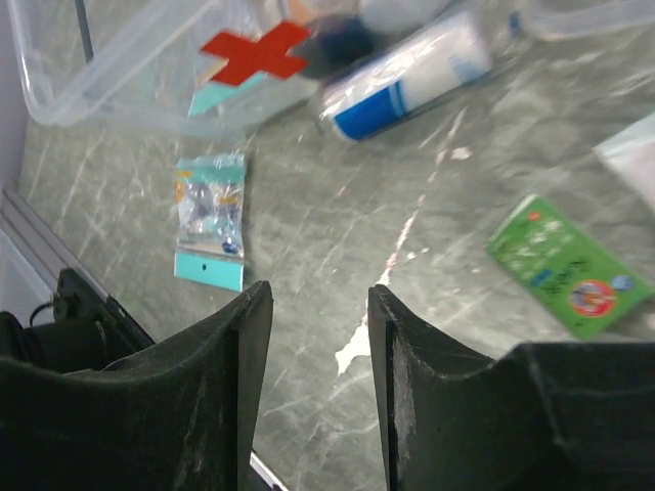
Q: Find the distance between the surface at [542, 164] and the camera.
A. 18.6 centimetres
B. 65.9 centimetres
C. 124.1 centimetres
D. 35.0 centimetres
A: A
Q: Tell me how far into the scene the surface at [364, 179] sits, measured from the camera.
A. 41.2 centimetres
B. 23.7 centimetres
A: B
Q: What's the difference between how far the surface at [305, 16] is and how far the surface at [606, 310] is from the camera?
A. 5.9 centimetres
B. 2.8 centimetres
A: B
